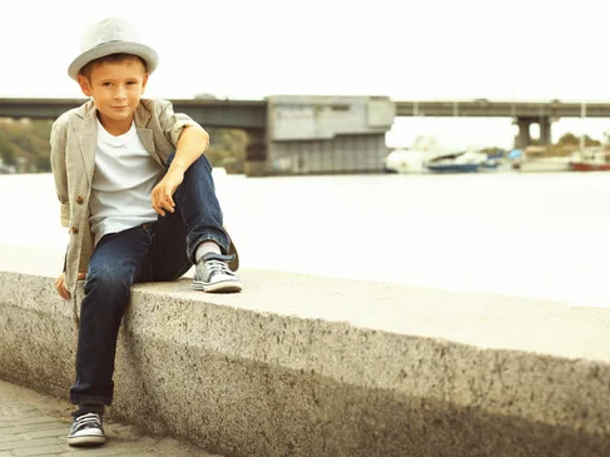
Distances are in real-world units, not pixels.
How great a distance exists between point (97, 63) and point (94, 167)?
0.42 meters

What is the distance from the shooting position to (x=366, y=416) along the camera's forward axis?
2938 mm

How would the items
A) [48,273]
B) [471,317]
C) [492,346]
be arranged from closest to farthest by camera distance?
[492,346], [471,317], [48,273]

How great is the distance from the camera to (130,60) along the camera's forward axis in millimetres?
4030

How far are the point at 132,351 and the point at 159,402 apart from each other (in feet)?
0.79

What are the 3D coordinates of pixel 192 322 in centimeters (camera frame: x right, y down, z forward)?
(-40, 33, 357)

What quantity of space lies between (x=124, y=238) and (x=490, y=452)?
1.98 m

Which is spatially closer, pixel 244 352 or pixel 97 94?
pixel 244 352

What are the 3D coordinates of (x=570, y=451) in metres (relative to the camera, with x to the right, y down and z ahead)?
(0.63, 0.53, 2.42)

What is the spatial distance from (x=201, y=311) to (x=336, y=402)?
71 cm

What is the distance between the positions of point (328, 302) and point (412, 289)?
18.4 inches

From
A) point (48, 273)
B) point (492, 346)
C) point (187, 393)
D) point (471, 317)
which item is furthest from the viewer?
point (48, 273)

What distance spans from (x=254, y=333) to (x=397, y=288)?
0.74m

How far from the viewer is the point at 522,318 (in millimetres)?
2994

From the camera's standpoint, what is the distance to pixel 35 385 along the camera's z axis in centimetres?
477

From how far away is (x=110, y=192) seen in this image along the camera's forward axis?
418cm

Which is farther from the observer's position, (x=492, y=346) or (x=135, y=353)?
(x=135, y=353)

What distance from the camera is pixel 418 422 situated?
278cm

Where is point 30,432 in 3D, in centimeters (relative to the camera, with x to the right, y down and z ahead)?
(-109, 81, 403)

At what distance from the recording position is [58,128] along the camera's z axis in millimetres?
4114

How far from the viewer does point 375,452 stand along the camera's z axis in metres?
2.95

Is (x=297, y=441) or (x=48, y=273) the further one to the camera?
(x=48, y=273)

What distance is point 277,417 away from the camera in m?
3.28
